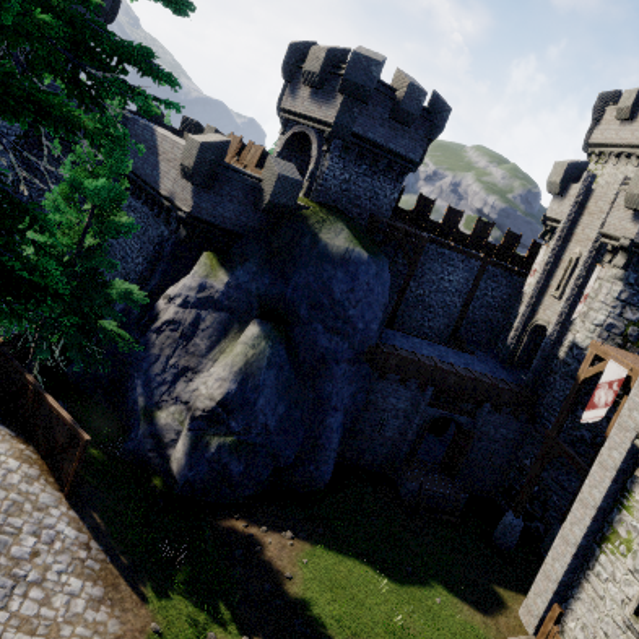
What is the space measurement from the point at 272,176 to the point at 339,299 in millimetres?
5866

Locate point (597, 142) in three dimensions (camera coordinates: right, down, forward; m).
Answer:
(18.31, -11.68, 31.48)

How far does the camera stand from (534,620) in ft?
60.5

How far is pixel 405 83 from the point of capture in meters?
22.5

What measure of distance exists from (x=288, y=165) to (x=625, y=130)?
71.4 ft

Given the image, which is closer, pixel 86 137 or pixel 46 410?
pixel 86 137

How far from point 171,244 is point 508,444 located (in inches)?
729

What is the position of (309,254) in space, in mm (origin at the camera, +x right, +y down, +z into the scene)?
(-326, -2857, 22250)

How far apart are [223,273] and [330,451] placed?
8580 millimetres

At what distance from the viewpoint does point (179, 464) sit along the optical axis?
19.9m

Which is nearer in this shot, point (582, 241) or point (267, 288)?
point (267, 288)

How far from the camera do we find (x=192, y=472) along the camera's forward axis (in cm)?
1965

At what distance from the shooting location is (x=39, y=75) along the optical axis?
9175mm

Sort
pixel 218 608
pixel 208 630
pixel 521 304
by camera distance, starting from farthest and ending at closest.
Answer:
pixel 521 304, pixel 218 608, pixel 208 630

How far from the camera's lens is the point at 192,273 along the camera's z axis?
71.3 ft

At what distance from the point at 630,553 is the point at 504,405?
9320 mm

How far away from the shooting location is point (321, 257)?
22.3m

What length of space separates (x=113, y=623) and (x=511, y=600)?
45.3ft

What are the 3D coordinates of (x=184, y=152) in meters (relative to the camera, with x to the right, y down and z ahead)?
(-5.62, -7.18, 22.27)

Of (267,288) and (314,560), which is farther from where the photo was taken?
(267,288)

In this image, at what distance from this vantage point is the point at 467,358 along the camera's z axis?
26641 millimetres

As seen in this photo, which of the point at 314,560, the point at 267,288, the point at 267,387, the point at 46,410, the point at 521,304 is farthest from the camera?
the point at 521,304

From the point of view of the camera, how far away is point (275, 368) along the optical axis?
20.5 metres
